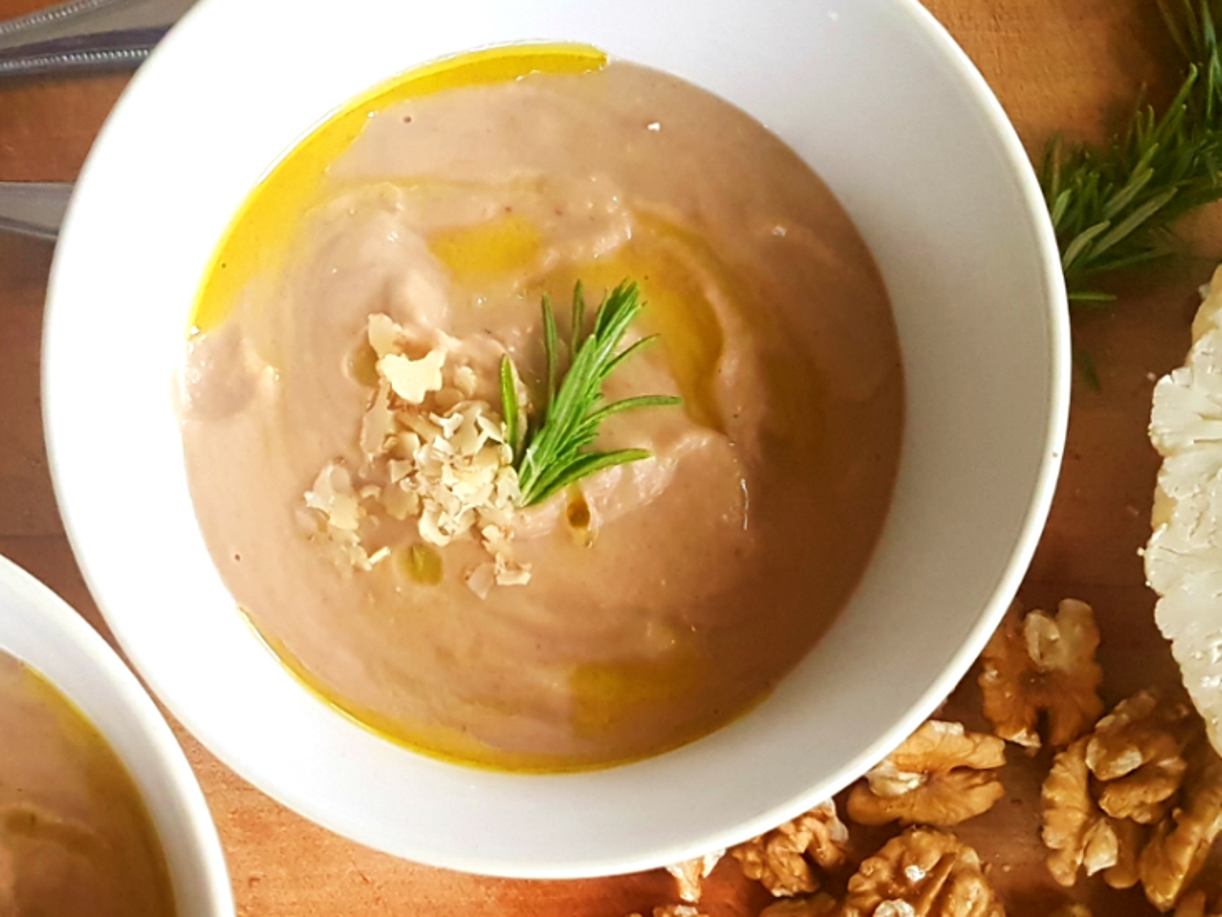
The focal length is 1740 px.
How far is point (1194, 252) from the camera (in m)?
0.29
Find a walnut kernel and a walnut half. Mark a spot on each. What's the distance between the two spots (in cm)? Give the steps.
Walnut kernel: pixel (931, 779), depth ≈ 28.8 cm
Walnut half: pixel (1116, 787), depth ≈ 28.2 cm
Difference in the image plane ≈ 2.8 cm
Depth difference = 28.8 − 28.2 = 0.6 cm
Straight-line distance = √(difference in the image plane² + depth difference²) = √(2.8² + 0.6²) = 2.9 cm
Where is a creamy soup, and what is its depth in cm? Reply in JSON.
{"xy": [462, 297], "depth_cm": 26.7}
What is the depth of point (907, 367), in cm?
27.0
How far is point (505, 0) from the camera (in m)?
0.27
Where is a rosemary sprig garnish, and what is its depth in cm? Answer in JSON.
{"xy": [575, 395], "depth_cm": 25.6}
